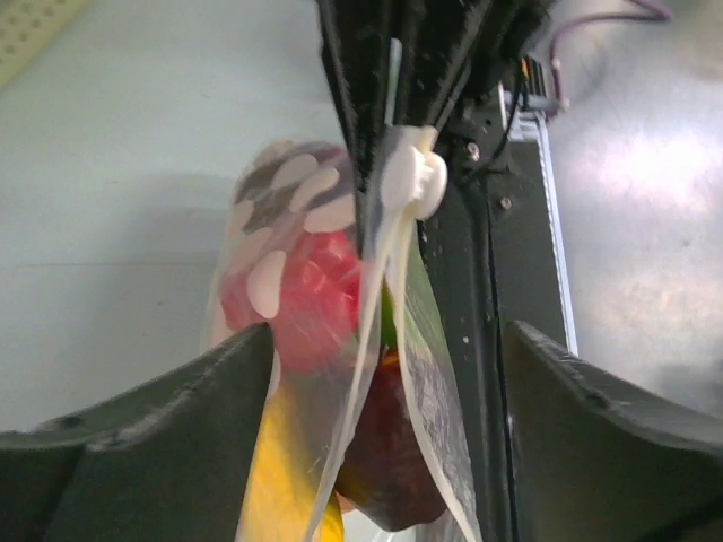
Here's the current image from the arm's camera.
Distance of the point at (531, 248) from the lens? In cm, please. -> 41 cm, roughly.
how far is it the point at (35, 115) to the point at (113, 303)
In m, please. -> It comes to 0.17 m.
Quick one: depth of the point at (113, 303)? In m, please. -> Depth: 0.36 m.
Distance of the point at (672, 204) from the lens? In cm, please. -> Estimated at 45 cm.
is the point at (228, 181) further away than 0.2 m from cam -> Yes.
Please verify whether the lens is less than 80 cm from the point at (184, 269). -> Yes.
